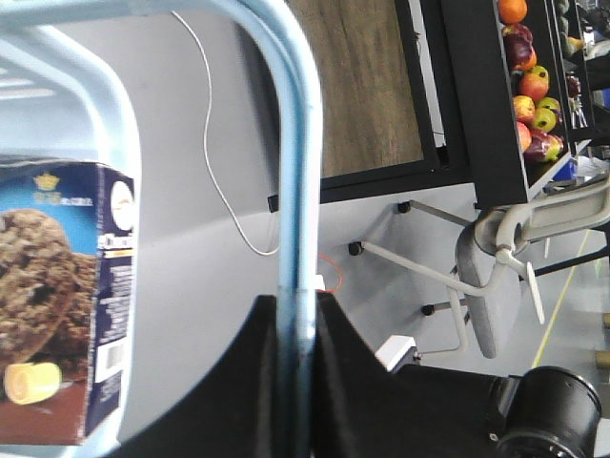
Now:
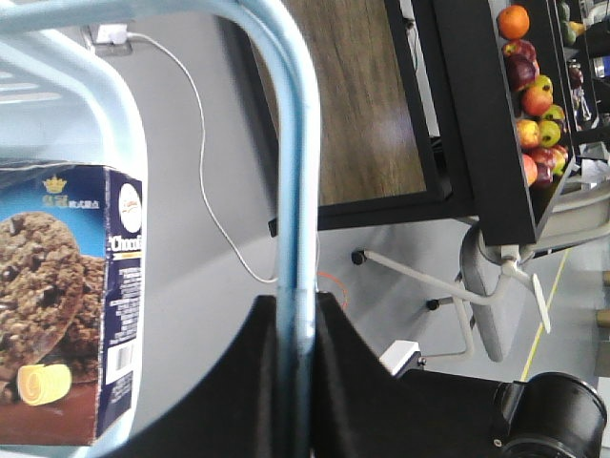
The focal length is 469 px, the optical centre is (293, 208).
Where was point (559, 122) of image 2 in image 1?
[554, 111]
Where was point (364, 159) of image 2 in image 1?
[365, 131]
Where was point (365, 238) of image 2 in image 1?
[362, 230]
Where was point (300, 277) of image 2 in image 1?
moved
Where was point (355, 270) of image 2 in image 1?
[352, 261]
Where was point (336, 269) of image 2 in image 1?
[334, 255]
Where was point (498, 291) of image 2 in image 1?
[492, 282]
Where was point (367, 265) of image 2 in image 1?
[363, 257]
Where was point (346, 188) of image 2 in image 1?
[346, 160]
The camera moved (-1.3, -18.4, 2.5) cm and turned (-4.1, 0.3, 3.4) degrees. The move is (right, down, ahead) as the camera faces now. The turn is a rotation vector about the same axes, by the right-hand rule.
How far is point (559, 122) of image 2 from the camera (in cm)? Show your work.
In image 1: (554, 111)
Lens distortion: small
Corrected for the turn = (554, 111) rotated by (4.1, -0.3, -3.4) degrees = (548, 60)
Disparity in y = 60 - 122 = -62 px
Pixels from centre = 60 - 208 = -148 px
Depth = (focal length * move down - pixels from centre * move ahead) / disparity = (469 * (-18.4) - (-148) * 2.5) / (-62) = (-8629.6 - (-370)) / (-62) = -8259.6 / (-62) = 133.2 cm
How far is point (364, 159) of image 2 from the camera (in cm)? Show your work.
In image 1: (365, 131)
Lens distortion: small
Corrected for the turn = (365, 131) rotated by (4.1, -0.3, -3.4) degrees = (358, 92)
Disparity in y = 92 - 159 = -67 px
Pixels from centre = 92 - 208 = -116 px
Depth = (focal length * move down - pixels from centre * move ahead) / disparity = (469 * (-18.4) - (-116) * 2.5) / (-67) = (-8629.6 - (-290)) / (-67) = -8339.6 / (-67) = 124.5 cm
